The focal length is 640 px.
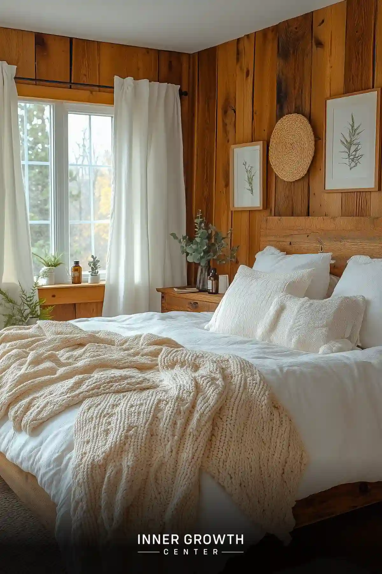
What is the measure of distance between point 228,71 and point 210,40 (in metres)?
0.25

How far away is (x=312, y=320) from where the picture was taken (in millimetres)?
2900

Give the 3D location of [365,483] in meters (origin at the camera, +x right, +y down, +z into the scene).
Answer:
(0.66, 0.74, 2.39)

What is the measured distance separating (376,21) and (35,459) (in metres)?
2.98

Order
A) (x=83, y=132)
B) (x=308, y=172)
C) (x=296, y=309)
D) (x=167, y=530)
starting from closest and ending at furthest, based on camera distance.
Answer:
1. (x=167, y=530)
2. (x=296, y=309)
3. (x=308, y=172)
4. (x=83, y=132)

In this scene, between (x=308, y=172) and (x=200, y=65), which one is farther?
(x=200, y=65)

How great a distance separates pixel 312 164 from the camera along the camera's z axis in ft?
13.3

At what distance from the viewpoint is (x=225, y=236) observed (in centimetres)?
485

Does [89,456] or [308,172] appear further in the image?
[308,172]

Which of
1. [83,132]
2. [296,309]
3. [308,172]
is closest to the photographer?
[296,309]

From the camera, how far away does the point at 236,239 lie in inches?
187

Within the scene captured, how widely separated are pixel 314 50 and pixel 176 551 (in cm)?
325

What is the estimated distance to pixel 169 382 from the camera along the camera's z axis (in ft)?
7.23

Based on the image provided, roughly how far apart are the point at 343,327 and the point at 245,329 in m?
0.50

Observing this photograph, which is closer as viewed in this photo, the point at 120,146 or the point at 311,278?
the point at 311,278

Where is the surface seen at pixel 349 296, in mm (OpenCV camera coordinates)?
(755, 46, 3035)

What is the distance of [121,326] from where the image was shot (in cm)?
345

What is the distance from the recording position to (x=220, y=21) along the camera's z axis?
421 cm

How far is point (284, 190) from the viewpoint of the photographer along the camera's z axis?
4254 millimetres

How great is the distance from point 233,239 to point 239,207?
0.86 feet

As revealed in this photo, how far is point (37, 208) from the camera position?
4.68 meters

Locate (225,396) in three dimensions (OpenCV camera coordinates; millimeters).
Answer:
(112, 355, 2059)

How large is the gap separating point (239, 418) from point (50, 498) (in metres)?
0.64
